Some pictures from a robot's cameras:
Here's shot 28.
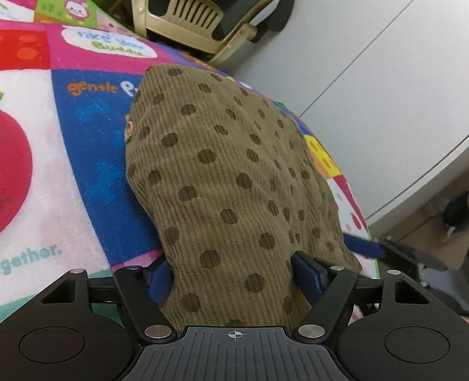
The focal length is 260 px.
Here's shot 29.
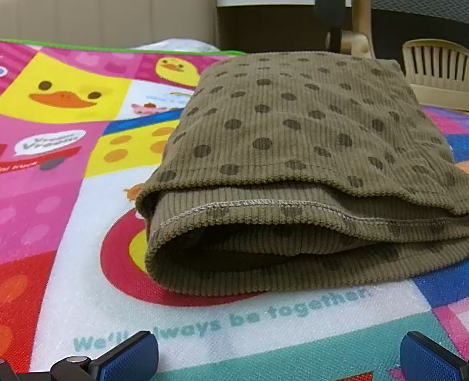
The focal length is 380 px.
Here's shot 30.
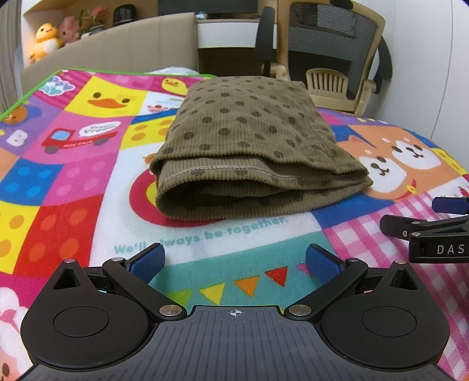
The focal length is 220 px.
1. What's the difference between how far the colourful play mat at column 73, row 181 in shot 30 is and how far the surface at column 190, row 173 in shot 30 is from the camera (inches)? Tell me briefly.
Just about 2.3 in.
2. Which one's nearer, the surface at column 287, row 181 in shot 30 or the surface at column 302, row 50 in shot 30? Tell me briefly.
That would be the surface at column 287, row 181 in shot 30.
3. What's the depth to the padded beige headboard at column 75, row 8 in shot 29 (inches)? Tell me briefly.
Approximately 42.7 in.
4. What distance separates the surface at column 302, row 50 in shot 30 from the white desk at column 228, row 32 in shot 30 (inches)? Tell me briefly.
18.2 in
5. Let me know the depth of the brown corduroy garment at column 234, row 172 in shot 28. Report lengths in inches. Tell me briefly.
Around 5.2 in.
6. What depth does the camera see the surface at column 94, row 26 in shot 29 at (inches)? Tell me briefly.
Its depth is about 43.7 in.
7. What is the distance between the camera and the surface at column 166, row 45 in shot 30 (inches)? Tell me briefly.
Depth: 36.0 in.
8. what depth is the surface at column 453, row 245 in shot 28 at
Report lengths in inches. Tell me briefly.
Roughly 30.0 in.
